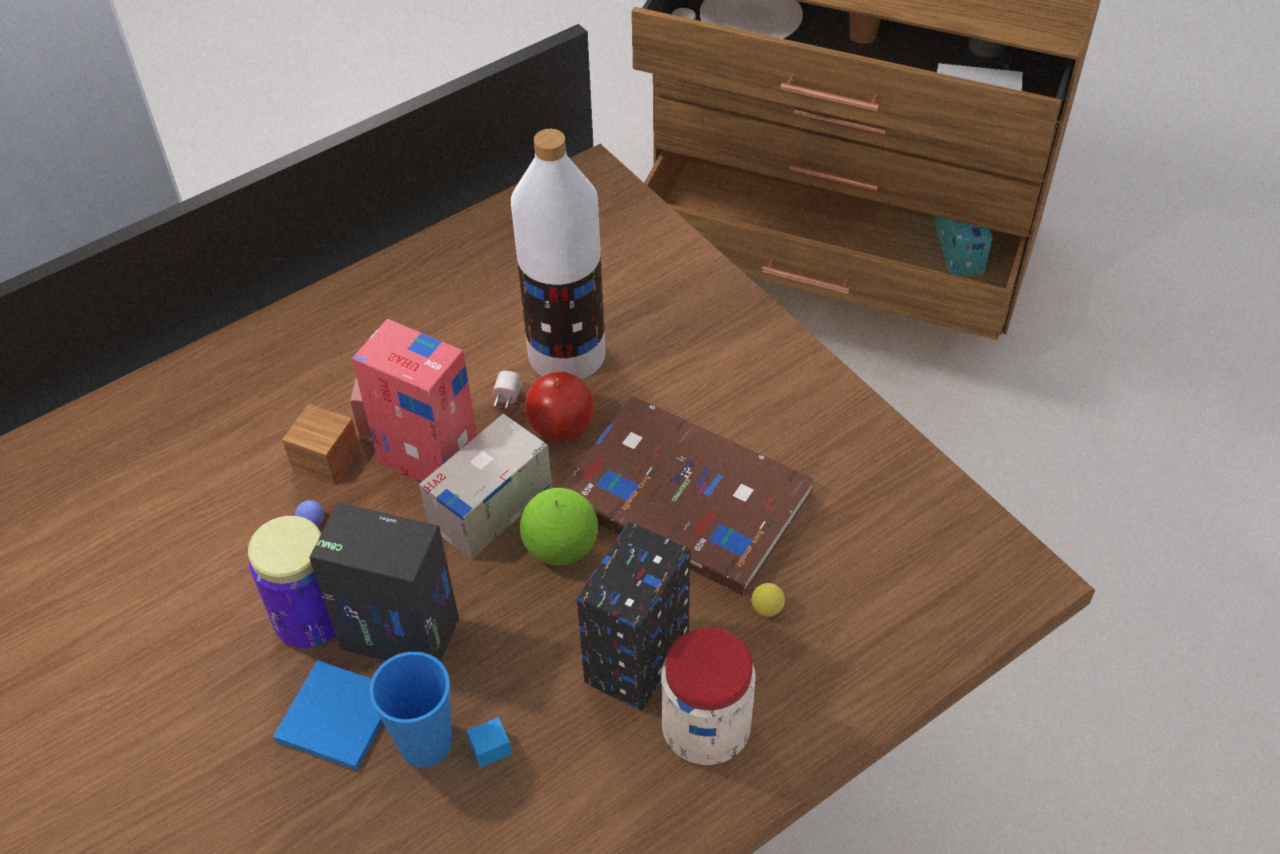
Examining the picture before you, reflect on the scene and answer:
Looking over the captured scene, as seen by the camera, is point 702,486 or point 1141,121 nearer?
point 702,486

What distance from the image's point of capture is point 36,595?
1458 millimetres

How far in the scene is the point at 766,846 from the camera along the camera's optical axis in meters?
2.122

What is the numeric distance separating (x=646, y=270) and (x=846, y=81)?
0.751 metres

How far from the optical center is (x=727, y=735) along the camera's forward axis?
4.225 feet

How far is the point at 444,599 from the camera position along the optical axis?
4.497ft

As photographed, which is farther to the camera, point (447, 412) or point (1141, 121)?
point (1141, 121)

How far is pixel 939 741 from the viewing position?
87.49 inches

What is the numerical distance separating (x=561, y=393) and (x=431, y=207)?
1.361ft

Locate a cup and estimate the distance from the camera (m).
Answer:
(412,698), 1.332 m

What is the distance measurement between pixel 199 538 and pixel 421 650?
0.298m

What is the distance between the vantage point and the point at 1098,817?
2.142 metres

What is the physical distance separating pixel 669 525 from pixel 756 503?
0.093 meters

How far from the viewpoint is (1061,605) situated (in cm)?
143.3

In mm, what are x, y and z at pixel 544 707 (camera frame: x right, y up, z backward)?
(-90, -264, -1371)

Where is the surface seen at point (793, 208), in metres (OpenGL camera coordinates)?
(0.293, 0.417, -2.777)

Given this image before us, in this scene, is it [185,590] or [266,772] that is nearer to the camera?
[266,772]

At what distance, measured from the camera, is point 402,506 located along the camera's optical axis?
4.989 feet
